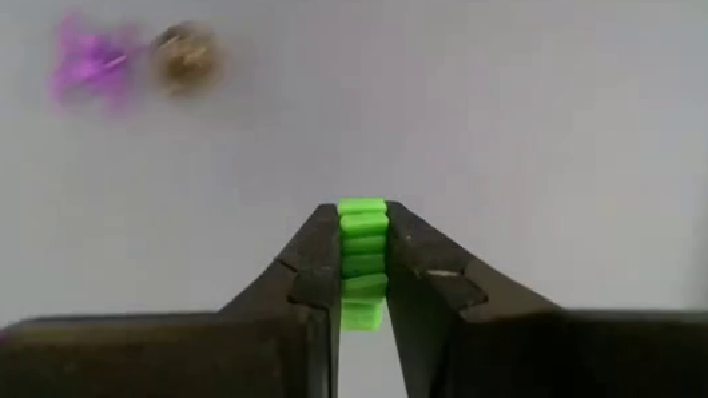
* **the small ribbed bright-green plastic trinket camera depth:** 9.4 centimetres.
